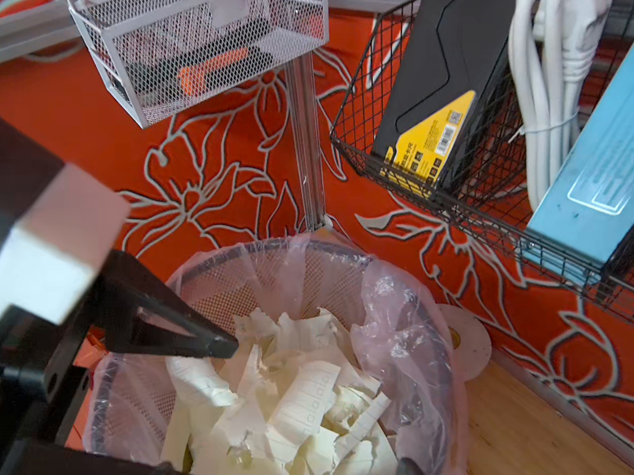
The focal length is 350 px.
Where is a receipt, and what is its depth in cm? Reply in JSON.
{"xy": [295, 420], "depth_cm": 26.2}
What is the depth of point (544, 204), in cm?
22.9
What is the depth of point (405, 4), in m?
0.347
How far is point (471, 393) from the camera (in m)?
0.467
